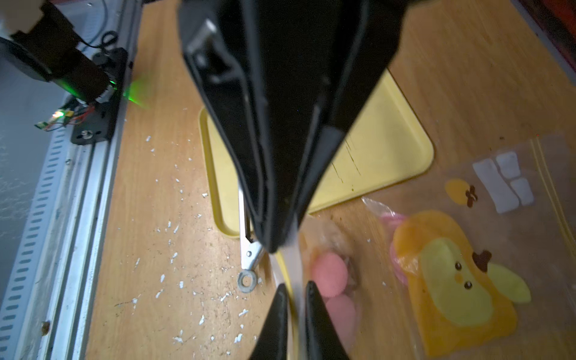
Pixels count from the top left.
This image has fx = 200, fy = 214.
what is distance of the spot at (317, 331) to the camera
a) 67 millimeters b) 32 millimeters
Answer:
a
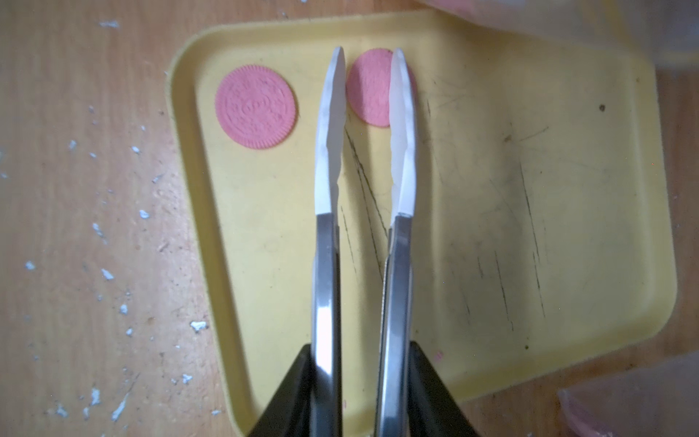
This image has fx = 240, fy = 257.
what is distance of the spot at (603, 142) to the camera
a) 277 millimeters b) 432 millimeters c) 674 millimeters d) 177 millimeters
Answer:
d
